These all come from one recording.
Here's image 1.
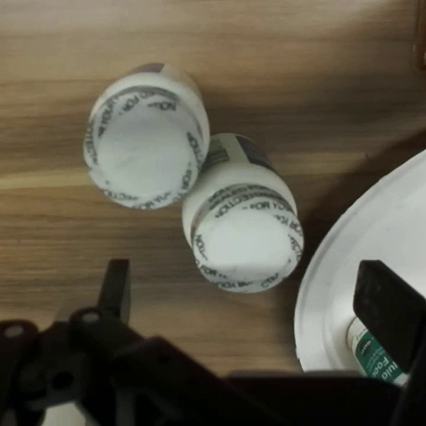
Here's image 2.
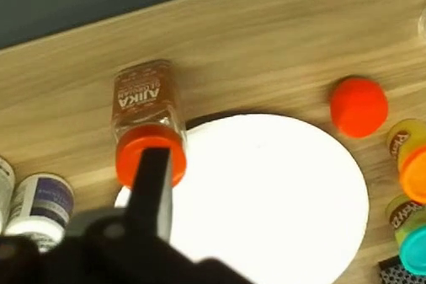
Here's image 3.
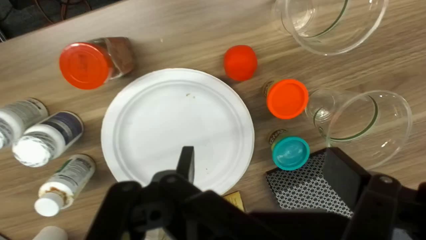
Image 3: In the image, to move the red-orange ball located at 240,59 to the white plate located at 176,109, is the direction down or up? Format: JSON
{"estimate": "down"}
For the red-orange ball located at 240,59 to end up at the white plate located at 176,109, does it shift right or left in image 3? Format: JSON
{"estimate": "left"}
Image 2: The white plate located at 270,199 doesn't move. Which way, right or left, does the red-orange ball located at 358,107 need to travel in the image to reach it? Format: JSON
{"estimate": "left"}
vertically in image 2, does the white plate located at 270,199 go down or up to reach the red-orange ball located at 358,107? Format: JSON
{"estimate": "up"}
